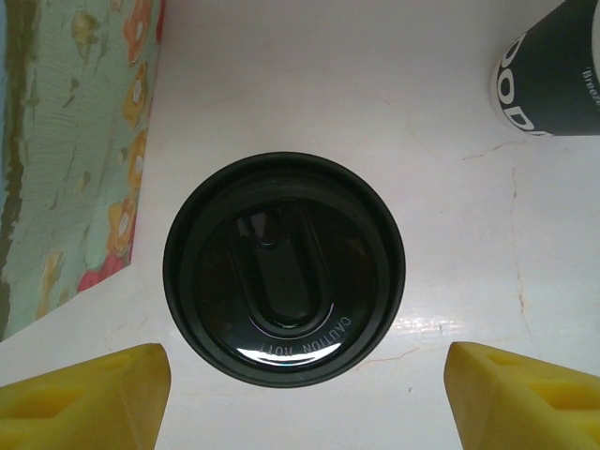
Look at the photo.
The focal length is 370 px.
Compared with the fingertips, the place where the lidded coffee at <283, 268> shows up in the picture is higher.
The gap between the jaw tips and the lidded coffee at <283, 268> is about 1.4 inches.
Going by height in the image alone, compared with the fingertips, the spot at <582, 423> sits lower.
